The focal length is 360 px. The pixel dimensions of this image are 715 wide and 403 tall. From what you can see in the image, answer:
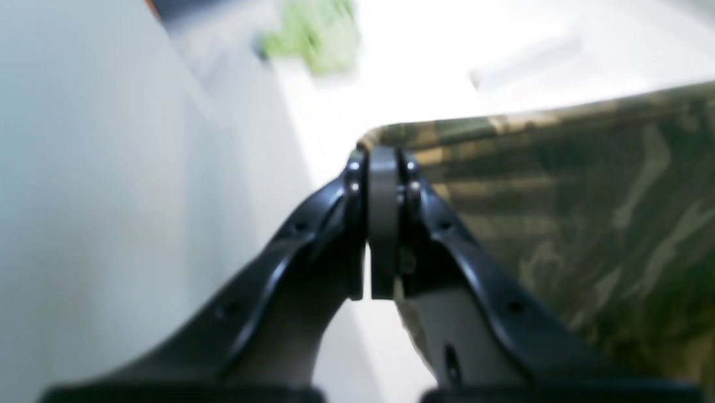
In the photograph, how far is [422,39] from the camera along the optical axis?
0.696m

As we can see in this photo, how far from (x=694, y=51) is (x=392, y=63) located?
0.494 metres

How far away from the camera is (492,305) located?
6.2 cm

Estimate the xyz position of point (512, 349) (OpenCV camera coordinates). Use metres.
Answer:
(0.024, 0.023, 0.053)

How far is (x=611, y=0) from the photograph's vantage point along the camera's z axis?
64.0 centimetres

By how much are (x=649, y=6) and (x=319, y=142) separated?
0.650 metres

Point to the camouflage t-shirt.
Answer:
(618, 214)

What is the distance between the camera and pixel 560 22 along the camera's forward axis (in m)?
0.632

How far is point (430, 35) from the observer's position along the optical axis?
27.47 inches

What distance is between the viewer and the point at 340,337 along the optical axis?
1.504 ft

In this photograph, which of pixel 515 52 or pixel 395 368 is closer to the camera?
pixel 395 368

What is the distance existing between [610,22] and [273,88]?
0.644m

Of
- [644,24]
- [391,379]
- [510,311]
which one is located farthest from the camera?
[644,24]

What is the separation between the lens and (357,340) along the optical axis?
0.450 meters

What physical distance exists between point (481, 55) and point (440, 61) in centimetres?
7.6

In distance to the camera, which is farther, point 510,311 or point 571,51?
point 571,51

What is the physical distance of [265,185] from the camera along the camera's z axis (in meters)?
0.594

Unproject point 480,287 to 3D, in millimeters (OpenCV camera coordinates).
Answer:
(23, 16, 66)
